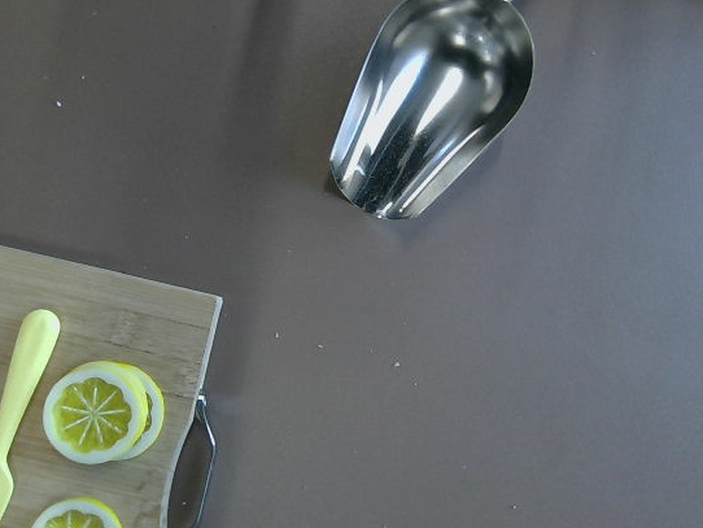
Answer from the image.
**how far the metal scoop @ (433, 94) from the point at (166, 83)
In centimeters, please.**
17.3 centimeters

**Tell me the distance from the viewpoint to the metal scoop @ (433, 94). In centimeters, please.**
37.6 centimeters

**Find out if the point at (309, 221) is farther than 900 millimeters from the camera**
no

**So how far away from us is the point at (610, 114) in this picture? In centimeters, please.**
40.6 centimeters

